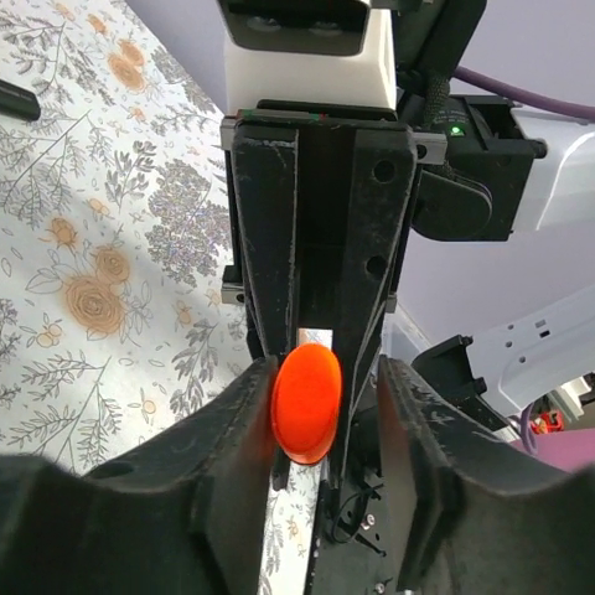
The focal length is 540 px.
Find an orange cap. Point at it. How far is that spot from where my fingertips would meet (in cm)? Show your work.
Where the fingertips would meet: pixel (333, 370), depth ~ 14.9 cm
Orange cap: pixel (306, 389), depth ~ 12.3 cm
Ahead = object depth - fingertip depth = 12.3 - 14.9 = -2.6 cm
Right of the fingertips ~ -0.6 cm
Down from the fingertips ~ 0.1 cm
Straight-line distance = sqrt(ahead**2 + right**2 + down**2) = sqrt((-2.6)**2 + (-0.6)**2 + 0.1**2) = 2.7 cm
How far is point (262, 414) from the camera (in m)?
0.115
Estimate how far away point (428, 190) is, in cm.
26.6
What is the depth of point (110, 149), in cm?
44.2
